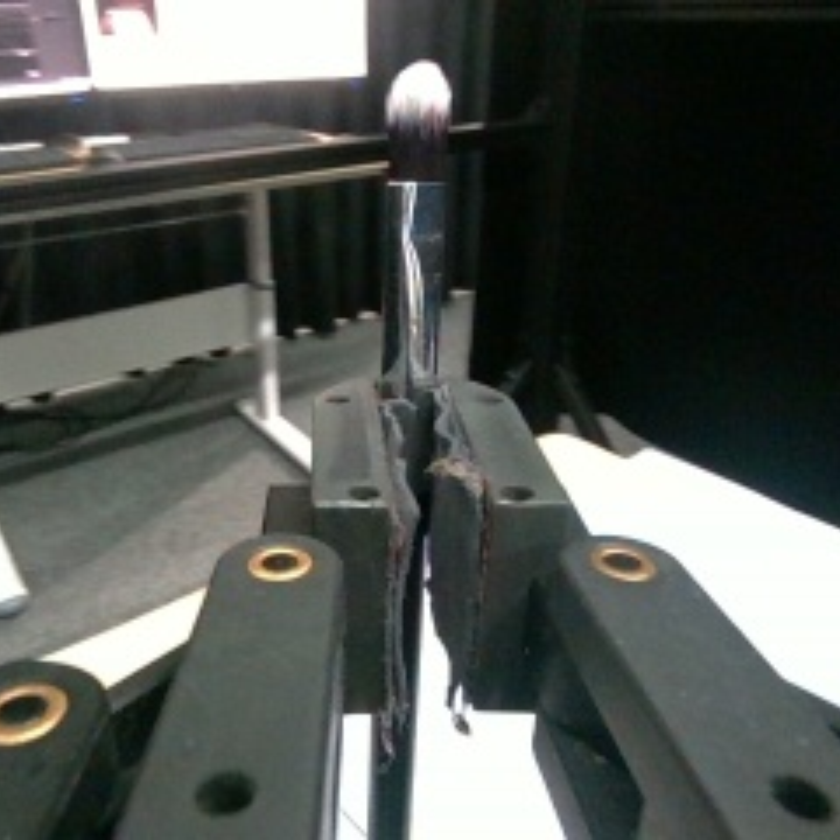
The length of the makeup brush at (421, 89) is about 43 millimeters.
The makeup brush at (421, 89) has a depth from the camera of 97 millimeters.
